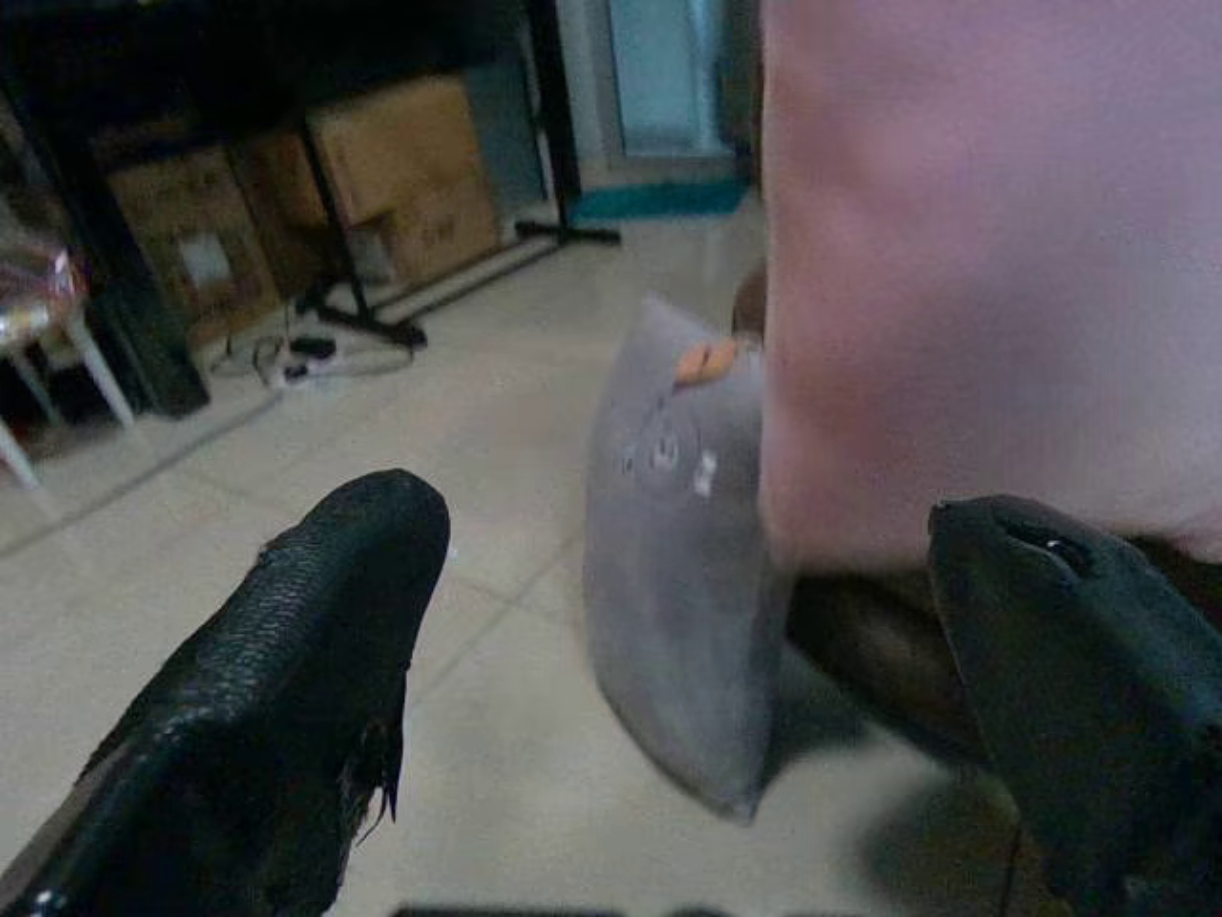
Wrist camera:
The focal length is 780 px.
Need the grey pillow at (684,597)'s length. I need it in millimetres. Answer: 400
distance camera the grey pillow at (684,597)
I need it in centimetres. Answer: 59.2
